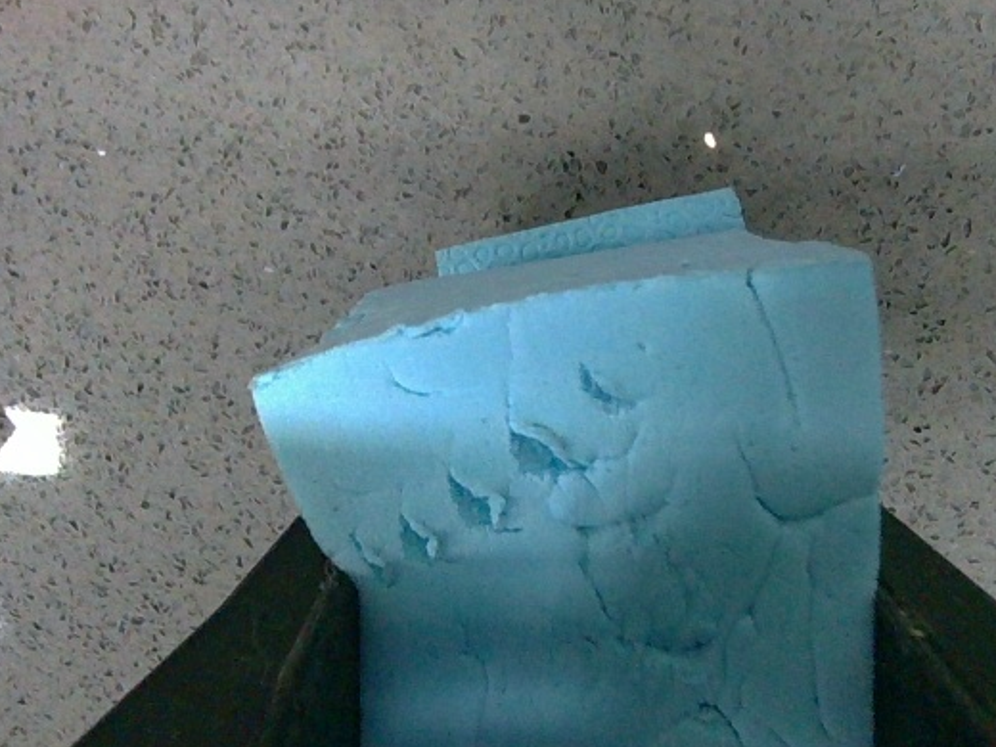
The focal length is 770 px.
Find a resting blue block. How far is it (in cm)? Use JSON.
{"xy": [588, 472], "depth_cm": 6.9}
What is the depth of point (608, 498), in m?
0.07
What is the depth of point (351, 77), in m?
0.21
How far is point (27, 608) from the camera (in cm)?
21.4
